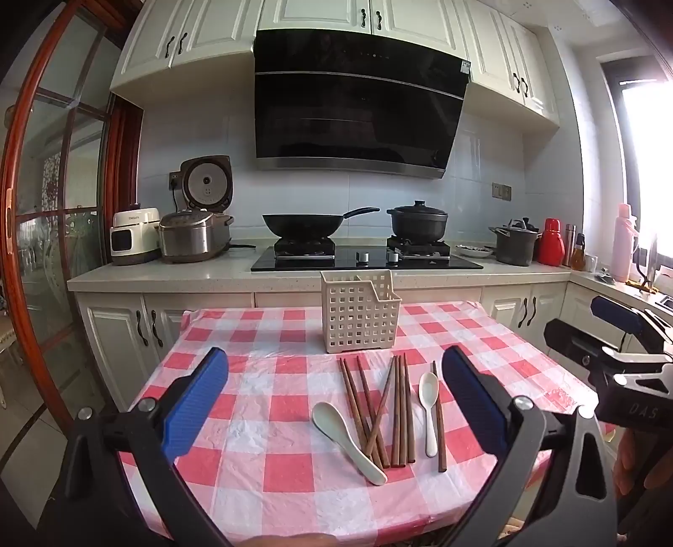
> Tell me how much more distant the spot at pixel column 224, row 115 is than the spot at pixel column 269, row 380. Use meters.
Around 0.636 m.
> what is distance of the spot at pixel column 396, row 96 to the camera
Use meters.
Around 0.877 m.
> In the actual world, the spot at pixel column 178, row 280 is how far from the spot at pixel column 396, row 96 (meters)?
Around 1.067 m.
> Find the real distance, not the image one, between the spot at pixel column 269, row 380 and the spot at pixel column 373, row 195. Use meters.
Around 1.075 m.
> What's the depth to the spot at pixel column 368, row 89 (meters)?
Around 0.854 m.
